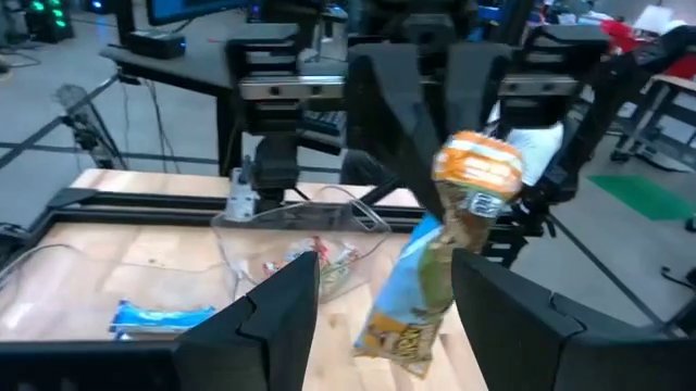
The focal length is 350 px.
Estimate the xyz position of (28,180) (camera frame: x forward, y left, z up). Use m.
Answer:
(1.950, 1.804, 0.102)

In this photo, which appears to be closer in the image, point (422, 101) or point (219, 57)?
point (422, 101)

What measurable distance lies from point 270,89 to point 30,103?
3520 mm

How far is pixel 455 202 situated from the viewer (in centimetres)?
12.0

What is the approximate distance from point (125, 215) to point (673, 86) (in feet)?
14.040

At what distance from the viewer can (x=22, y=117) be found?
8.077 ft

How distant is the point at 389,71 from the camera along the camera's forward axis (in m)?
0.156

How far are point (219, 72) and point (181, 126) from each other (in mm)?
1881

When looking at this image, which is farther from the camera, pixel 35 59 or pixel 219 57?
pixel 35 59

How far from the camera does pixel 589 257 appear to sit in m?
2.184

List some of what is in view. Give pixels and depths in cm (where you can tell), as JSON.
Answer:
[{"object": "granola bar", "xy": [419, 288]}, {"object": "blue bar", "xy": [163, 318], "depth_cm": 47.2}]

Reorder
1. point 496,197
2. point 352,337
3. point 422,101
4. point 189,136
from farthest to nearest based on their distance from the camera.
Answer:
point 189,136 > point 352,337 > point 422,101 > point 496,197

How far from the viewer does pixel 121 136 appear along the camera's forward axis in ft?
7.990

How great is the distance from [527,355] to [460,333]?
546mm

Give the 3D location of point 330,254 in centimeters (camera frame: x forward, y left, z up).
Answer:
(65.8, 3.9, -10.4)

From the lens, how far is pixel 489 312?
0.082 m

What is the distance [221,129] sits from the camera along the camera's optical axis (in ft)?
3.391

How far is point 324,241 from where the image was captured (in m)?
0.689
